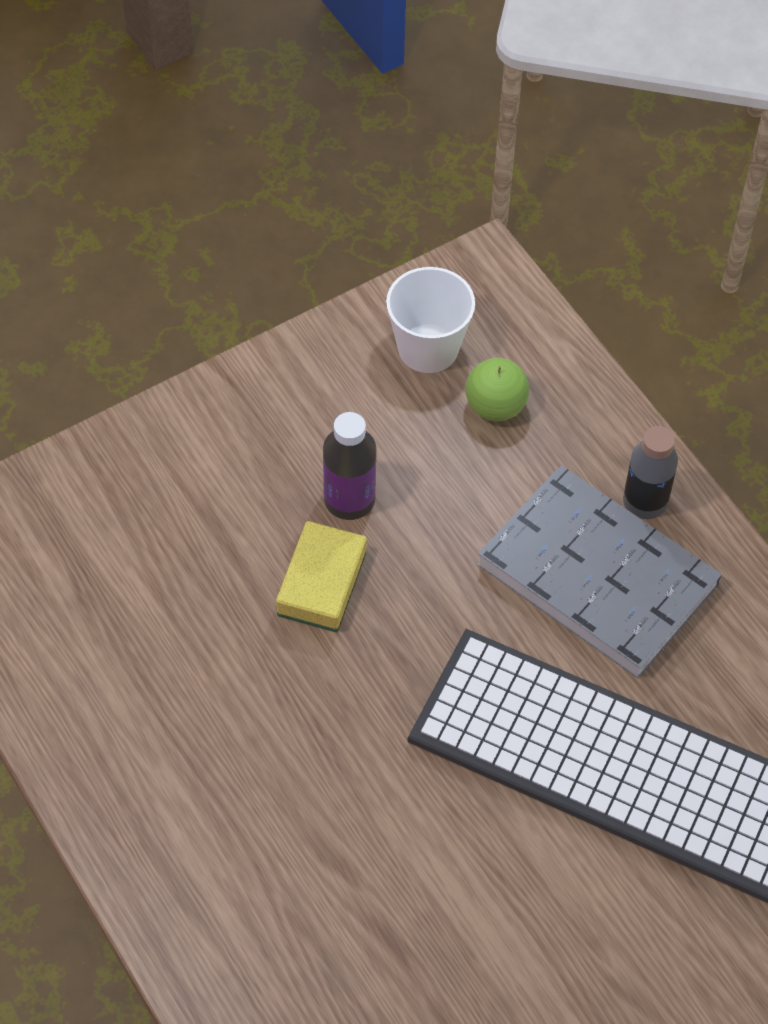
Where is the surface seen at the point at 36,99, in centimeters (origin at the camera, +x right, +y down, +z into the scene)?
(-58.8, -69.7, 369.4)

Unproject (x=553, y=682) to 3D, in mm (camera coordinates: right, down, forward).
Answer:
(161, 162, 2077)

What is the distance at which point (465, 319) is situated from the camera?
2257mm

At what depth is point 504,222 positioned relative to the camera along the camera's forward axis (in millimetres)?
3471

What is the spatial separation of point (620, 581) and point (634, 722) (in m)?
0.150

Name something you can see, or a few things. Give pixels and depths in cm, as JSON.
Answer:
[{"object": "keyboard", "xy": [602, 760], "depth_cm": 203.5}, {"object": "bottle", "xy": [349, 468], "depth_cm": 210.9}]

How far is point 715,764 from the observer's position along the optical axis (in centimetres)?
203.5

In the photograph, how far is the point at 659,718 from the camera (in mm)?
2062

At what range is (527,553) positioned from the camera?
2145mm

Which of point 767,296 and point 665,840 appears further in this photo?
point 767,296

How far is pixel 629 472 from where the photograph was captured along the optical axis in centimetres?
215.6

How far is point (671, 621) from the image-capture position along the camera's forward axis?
2.107 meters

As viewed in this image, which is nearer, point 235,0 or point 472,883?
point 472,883

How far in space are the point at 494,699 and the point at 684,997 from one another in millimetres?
328

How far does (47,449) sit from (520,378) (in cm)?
48.7

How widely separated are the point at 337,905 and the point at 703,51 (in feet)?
5.369

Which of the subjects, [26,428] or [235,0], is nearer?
[26,428]

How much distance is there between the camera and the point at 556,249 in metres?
3.542
